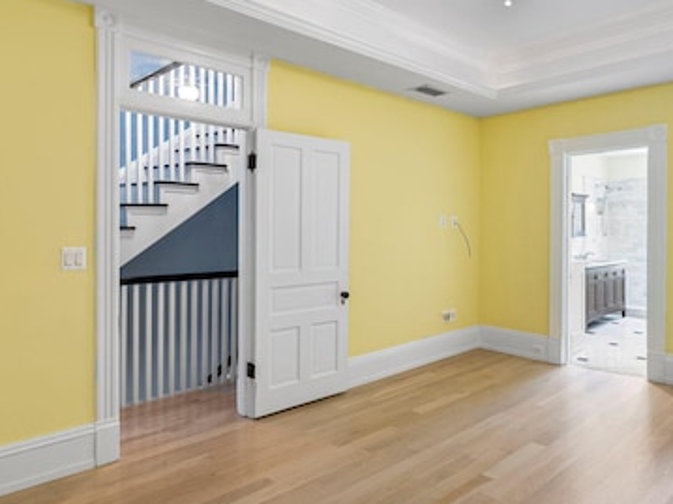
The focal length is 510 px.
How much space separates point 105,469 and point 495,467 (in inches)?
91.5

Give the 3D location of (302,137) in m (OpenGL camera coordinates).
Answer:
(-0.24, 0.93, -4.13)

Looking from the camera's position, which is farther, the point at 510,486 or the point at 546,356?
the point at 546,356

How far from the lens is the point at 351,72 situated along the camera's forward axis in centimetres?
427

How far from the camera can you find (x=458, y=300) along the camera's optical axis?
5.64 m

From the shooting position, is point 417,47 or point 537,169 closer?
point 417,47

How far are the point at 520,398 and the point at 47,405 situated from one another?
3297 mm

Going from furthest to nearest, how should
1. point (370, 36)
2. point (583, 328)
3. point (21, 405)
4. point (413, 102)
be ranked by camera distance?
point (583, 328)
point (413, 102)
point (370, 36)
point (21, 405)

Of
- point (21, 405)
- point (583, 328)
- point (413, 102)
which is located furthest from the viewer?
point (583, 328)

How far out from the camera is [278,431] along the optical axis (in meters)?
3.74

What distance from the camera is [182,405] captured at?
447cm

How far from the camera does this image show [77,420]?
10.9 ft

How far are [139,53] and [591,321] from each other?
629cm

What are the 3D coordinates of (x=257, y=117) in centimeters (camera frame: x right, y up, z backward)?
(-57, 105, -400)

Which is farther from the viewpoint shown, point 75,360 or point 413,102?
point 413,102

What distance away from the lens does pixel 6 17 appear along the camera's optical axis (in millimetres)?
3017

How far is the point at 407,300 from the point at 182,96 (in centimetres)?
277

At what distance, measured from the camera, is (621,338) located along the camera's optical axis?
6.06m

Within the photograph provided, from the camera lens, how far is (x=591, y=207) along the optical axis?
7434 millimetres

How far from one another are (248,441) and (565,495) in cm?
205

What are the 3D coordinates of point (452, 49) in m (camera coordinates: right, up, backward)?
(1.09, 1.87, -4.49)

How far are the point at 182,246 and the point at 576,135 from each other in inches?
173

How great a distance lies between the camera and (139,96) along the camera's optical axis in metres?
3.40
